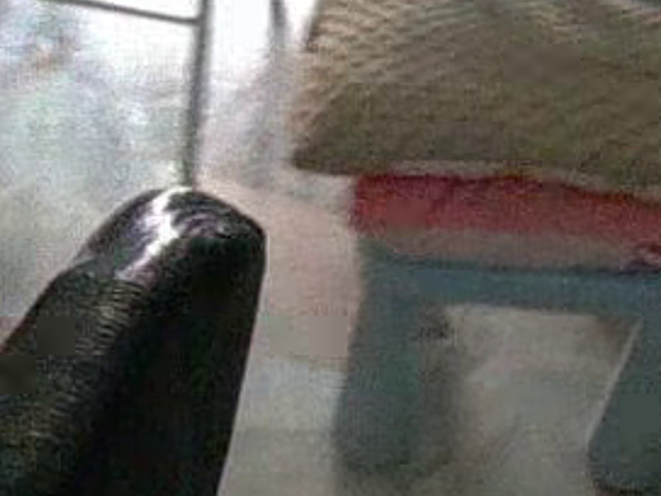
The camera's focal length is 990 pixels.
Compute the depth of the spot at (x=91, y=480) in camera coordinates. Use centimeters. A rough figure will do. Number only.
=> 7
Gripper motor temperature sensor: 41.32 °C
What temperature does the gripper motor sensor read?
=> The gripper motor sensor reads 41.32 °C.
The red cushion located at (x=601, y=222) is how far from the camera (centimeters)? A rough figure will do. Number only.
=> 71
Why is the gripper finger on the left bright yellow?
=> It isn't yellow; it's black.
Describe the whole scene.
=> A glossy black gripper finger reaches in from the lower left. On the right is a blue-grey frame that looks like a stool or chair, with a red layer and a tan, textured item above it. The background is pale and blurry, with thin dark bars at the upper left.
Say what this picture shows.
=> A shiny black gripper finger is beside a blue-grey piece of furniture with a red layer and a tan, textured item on top.
